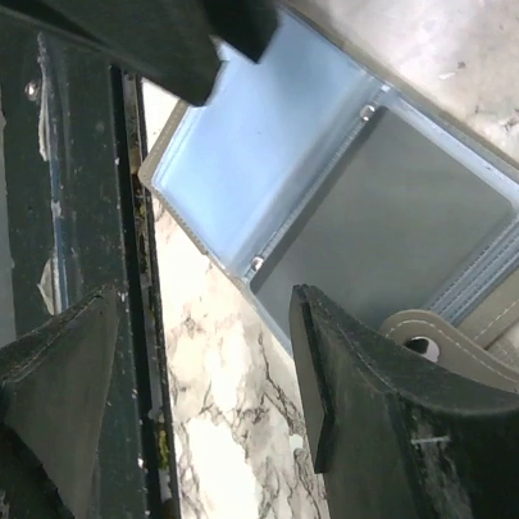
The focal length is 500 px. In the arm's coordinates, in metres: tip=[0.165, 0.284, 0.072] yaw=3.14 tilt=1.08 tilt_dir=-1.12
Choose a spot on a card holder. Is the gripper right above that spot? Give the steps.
Card holder: at (317, 173)
Spot straight below the gripper: (293, 287)
Offset right in the image ≈ 0.011 m
Offset up in the image ≈ 0.041 m
Image right, in the arm's axes = (cos(yaw), sin(yaw)) = (cos(3.14), sin(3.14)) = (-1.000, 0.002)
Image up, in the arm's axes = (-sin(yaw), cos(yaw)) = (-0.002, -1.000)
Move = offset right * image right + offset up * image up = 0.011 * (-1.000, 0.002) + 0.041 * (-0.002, -1.000) = (-0.011, -0.041) m
Goal = tip + move = (0.165, 0.284) + (-0.011, -0.041) = (0.154, 0.243) m
Length of the move = sqrt((-0.011)^2 + (-0.041)^2) = 0.042 m
Lined up (within 0.02 m)? 0.042 >= 0.02, so no
